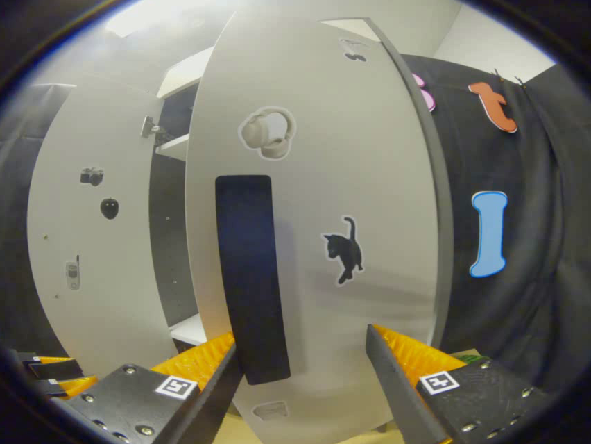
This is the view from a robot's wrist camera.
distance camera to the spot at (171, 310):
16.0 inches
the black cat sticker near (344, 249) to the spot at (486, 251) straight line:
24.8 inches
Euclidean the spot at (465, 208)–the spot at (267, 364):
26.2 inches
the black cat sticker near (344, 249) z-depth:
6.1 inches
